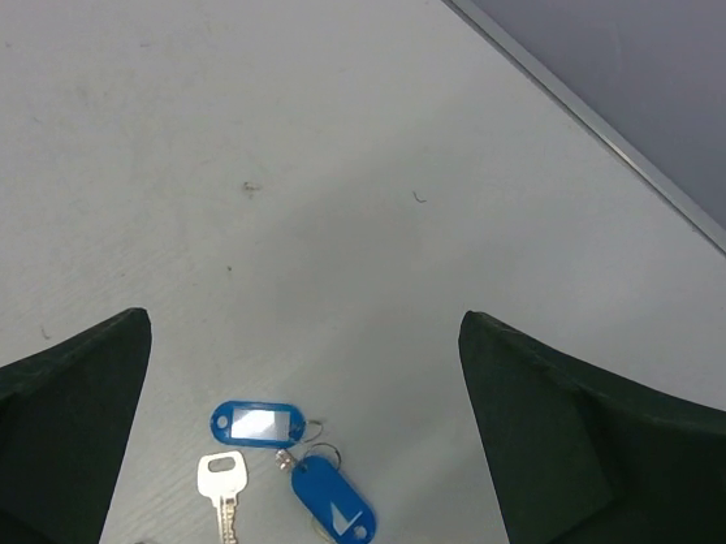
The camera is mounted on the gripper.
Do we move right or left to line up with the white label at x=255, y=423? Easy: left.
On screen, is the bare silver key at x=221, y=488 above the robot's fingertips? No.
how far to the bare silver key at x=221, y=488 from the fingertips That's about 0.150m.
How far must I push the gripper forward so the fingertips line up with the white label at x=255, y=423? Around 0.023m forward.
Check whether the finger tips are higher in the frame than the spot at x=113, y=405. Yes.
